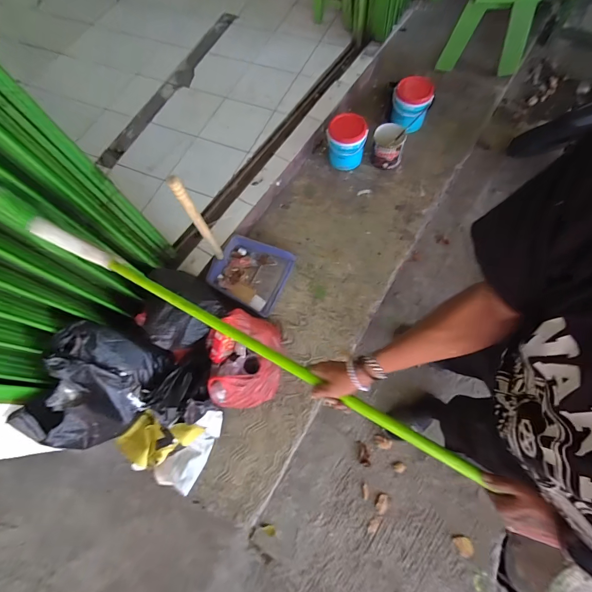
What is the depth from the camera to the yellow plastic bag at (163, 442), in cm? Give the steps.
Edge pixels: (132, 468), (197, 425)
Actual size across the view ≈ 26.3 cm
Apparent size = sqrt((197 - 132)^2 + (468 - 425)^2) = 78 px
Focal length ≈ 320 px
Depth = focal length * actual size / apparent size = 320 * 26.3 / 78 = 107.9 cm
